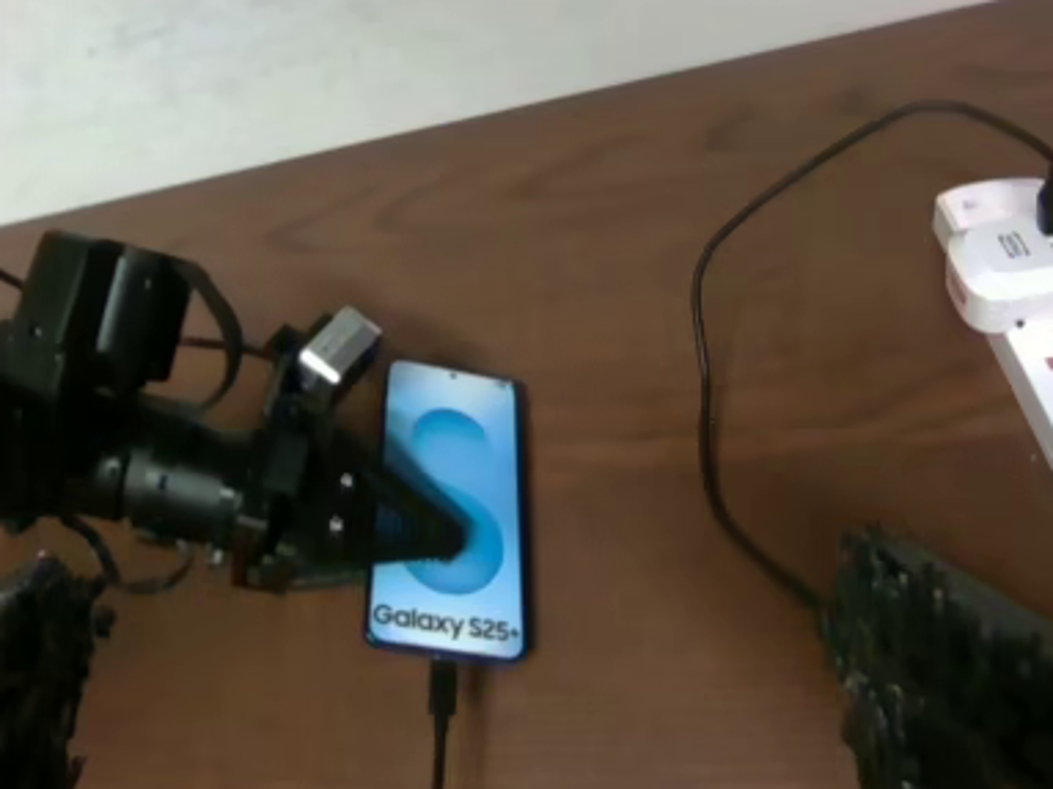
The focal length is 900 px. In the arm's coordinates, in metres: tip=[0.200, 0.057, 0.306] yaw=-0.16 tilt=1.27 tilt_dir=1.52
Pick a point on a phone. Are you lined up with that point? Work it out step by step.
Phone: pixel (449, 606)
Spot straight below the gripper: below the image
Gap right in the image ≈ -0.087 m
Gap up in the image ≈ 0.158 m
Image right, in the arm's axes = (cos(yaw), sin(yaw)) = (cos(-0.16), sin(-0.16)) = (0.987, -0.159)
Image up, in the arm's axes = (-sin(yaw), cos(yaw)) = (0.159, 0.987)
Move = gap right · image right + gap up · image up = -0.087 · (0.987, -0.159) + 0.158 · (0.159, 0.987) = (-0.061, 0.170) m
Target = tip + move = (0.200, 0.057) + (-0.061, 0.170) = (0.139, 0.227) m
Length of the move = √((-0.061)² + 0.170²) = 0.181 m
Lined up (within 0.02 m)? 0.181 ≥ 0.02, so no
